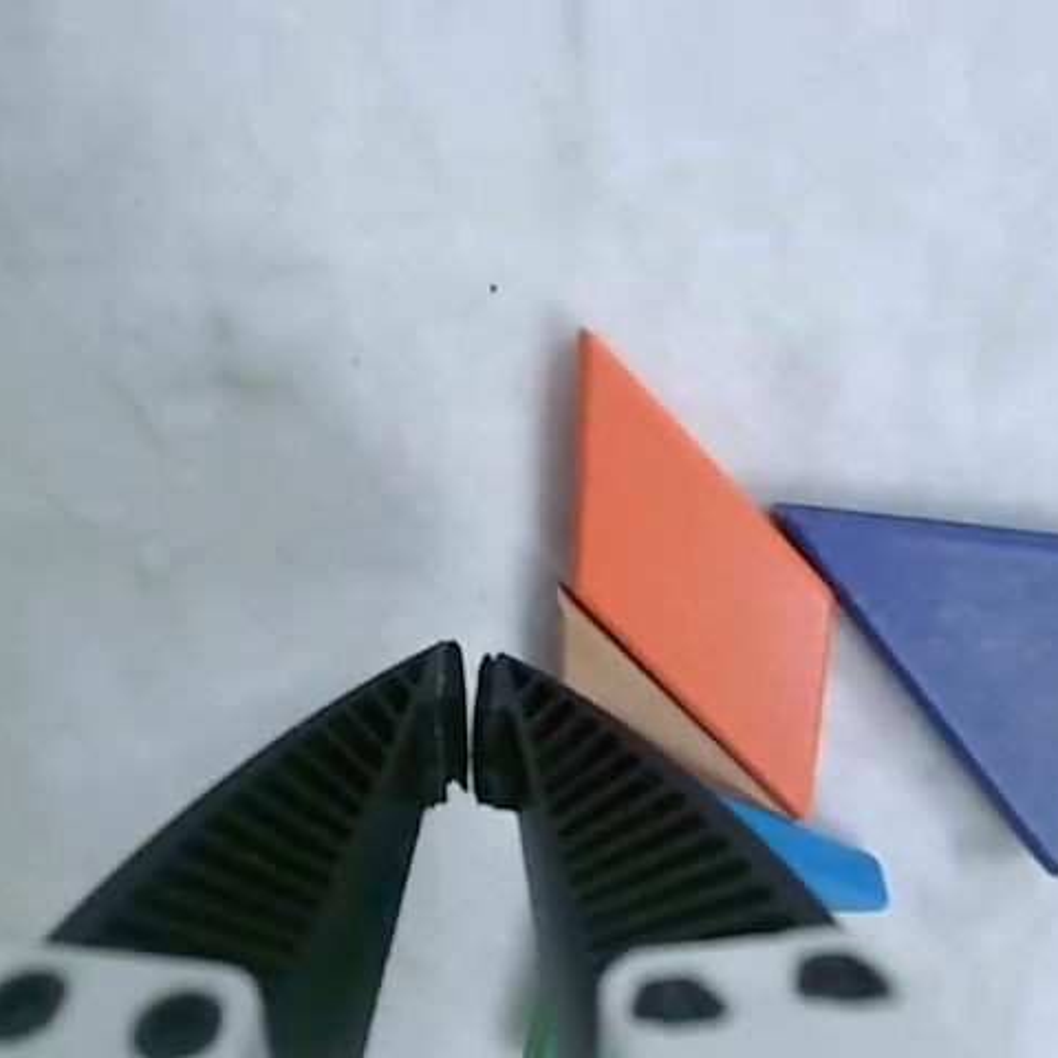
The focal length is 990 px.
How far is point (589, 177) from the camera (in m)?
0.125
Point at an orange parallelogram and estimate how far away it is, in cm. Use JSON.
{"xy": [699, 565], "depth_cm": 13.0}
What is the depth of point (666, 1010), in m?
0.072
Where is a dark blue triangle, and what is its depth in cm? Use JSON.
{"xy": [984, 640], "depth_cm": 13.2}
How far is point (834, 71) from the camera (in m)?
0.120
